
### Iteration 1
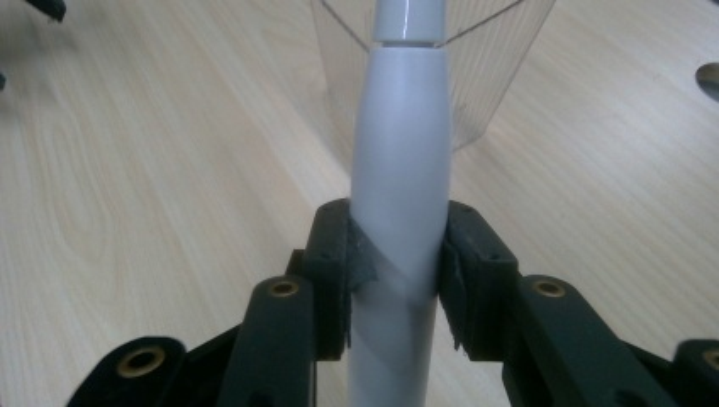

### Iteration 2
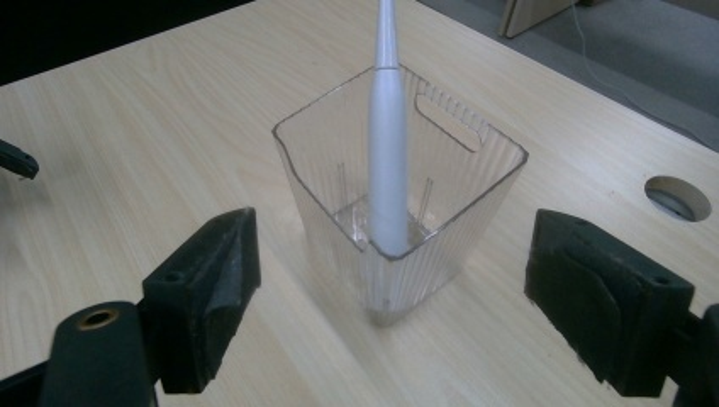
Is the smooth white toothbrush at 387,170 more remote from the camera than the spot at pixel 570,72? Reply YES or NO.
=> NO.
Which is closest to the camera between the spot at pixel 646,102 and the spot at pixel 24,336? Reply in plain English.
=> The spot at pixel 24,336, it seems.
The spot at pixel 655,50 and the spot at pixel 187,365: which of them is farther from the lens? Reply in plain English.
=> I'd go with the spot at pixel 655,50.
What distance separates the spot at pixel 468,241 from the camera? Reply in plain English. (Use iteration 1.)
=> It's 8.1 cm away.
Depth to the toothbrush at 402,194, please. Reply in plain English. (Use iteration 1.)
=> 8.4 cm or so.
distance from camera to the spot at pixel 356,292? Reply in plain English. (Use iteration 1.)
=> It's roughly 9.3 cm from the lens.
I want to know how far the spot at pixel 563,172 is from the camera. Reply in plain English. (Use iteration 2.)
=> Close to 32.6 cm.
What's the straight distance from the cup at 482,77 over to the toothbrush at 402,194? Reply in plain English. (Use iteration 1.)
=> Estimated: 13.6 cm.
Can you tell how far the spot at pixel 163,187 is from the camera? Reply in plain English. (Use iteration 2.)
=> Roughly 31.7 cm from the viewpoint.
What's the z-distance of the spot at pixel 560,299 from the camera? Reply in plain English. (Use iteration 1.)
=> It's about 6.6 cm away.
